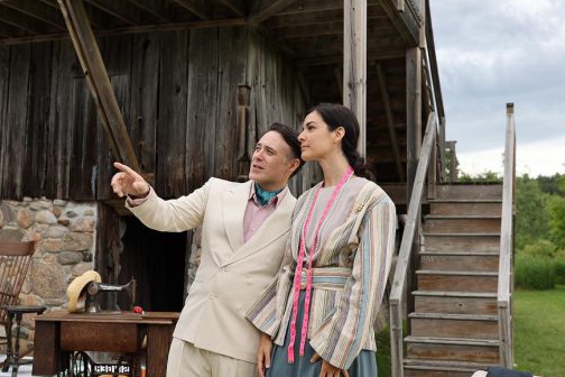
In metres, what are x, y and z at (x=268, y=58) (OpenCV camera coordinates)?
(-0.15, -1.36, 8.36)

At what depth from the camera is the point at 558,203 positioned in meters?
26.1

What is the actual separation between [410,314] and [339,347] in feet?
15.4

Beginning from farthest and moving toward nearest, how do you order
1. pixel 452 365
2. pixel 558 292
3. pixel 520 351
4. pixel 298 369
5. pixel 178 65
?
1. pixel 558 292
2. pixel 520 351
3. pixel 178 65
4. pixel 452 365
5. pixel 298 369

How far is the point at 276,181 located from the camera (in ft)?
9.53

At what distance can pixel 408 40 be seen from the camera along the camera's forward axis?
28.6 feet

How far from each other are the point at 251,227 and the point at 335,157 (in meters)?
0.42

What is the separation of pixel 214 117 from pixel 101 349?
3.42 meters

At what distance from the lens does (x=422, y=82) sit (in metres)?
9.12

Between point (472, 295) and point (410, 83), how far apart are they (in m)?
2.74

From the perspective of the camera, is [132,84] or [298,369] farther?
[132,84]

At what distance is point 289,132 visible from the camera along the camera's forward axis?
2.89 m

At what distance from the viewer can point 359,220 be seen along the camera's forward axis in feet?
8.17

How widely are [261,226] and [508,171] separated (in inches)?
204

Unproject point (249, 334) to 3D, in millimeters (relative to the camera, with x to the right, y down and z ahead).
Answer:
(-112, 495, 2718)

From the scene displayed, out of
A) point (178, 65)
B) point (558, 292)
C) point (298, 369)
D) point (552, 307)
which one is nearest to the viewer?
point (298, 369)

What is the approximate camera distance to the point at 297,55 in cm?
922

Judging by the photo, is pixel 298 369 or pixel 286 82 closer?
pixel 298 369

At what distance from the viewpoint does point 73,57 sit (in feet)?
27.3

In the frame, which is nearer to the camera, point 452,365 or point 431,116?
point 452,365

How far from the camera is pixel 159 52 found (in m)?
8.02

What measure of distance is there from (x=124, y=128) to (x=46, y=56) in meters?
1.57

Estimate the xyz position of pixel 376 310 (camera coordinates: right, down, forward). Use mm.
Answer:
(288, 374, 2479)
